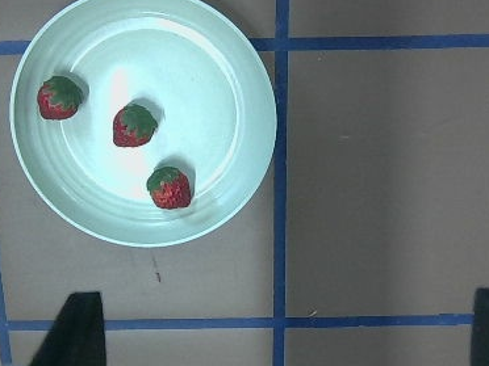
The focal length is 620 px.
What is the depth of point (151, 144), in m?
0.474
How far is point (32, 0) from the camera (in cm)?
45.3
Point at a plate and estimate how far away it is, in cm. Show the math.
Pixel: (207, 51)
Edge pixels: (9, 116), (276, 116)
Size in the image = 276 − 9 = 267 px
True size ≈ 19.4 cm
Depth = focal length × true size / size in the image = 620 × 19.4 / 267 = 45.0 cm
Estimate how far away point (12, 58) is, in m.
0.464
